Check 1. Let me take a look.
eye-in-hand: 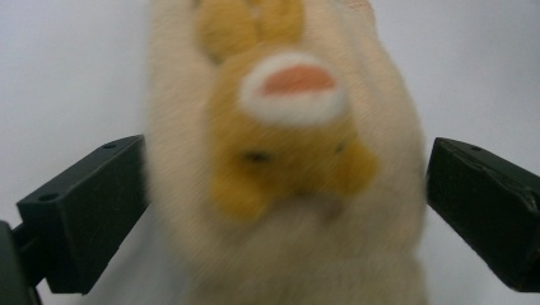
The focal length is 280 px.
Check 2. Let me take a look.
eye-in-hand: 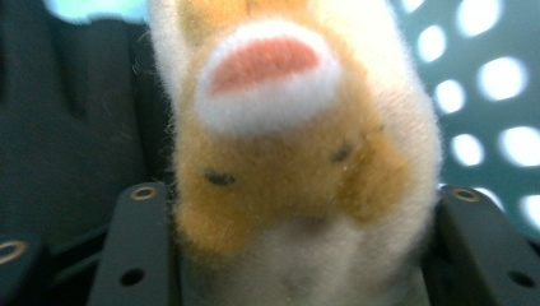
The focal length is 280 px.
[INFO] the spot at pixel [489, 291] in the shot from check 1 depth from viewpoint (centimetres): 12.6
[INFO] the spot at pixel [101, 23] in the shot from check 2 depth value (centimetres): 10.0
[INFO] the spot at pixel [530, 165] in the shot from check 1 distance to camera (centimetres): 14.8
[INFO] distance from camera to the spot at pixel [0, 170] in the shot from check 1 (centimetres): 10.4
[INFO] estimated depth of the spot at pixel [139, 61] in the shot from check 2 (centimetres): 9.3
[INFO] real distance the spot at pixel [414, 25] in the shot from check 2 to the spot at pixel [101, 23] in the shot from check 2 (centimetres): 10.5
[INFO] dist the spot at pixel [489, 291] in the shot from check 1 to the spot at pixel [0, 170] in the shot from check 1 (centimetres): 21.2
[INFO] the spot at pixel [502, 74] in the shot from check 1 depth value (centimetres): 16.2
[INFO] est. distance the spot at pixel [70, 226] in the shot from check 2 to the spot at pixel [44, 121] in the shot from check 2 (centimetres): 3.8
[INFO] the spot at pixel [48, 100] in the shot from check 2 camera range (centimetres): 9.2
